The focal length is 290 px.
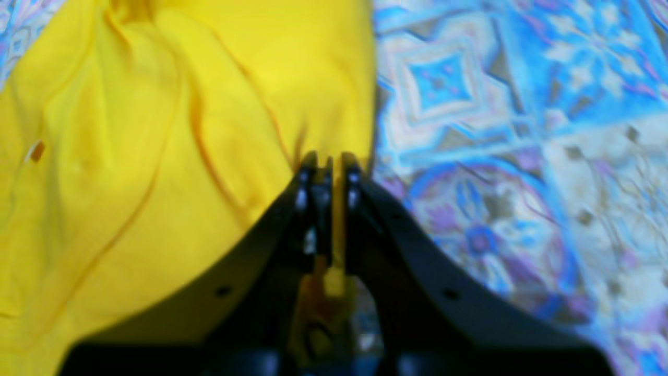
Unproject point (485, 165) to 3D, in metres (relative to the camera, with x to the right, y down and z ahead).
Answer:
(0.081, -0.012, 0.154)

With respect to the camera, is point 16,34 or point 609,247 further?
point 16,34

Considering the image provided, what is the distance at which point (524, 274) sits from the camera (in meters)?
0.144

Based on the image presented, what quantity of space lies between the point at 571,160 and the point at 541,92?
0.040 meters

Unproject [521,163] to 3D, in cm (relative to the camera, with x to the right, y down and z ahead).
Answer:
(10.0, -1.3, 15.2)

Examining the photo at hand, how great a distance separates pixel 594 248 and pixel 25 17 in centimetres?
39.8

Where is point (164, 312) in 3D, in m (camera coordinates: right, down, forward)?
(-0.031, 0.022, 0.052)

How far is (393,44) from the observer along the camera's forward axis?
17.2cm

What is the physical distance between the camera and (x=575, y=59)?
15.8cm

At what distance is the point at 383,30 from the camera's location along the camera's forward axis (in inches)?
6.85

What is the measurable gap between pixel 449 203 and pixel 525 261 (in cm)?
4.6

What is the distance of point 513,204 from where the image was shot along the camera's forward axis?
149 millimetres

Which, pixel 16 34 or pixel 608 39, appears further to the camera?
pixel 16 34

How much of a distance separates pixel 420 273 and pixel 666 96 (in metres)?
0.193

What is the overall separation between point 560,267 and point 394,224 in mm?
119

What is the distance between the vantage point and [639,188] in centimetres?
14.3

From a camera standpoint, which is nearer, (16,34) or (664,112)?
(664,112)

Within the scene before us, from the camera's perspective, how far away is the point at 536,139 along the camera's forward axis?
15.3 cm

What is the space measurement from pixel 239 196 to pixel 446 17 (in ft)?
0.525

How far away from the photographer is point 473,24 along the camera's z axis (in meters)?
0.168

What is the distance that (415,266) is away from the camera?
6.4cm
